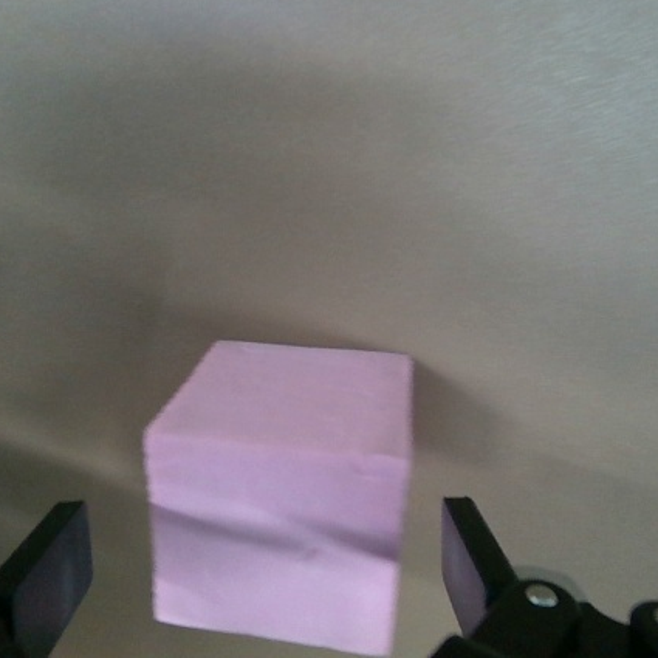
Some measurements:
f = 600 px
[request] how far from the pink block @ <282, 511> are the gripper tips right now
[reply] 3 cm away.
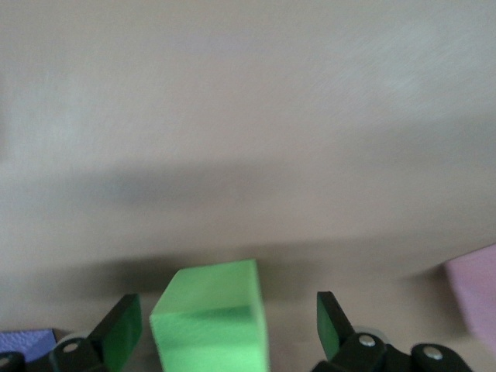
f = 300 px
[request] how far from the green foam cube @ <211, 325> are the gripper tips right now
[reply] 2 cm away.
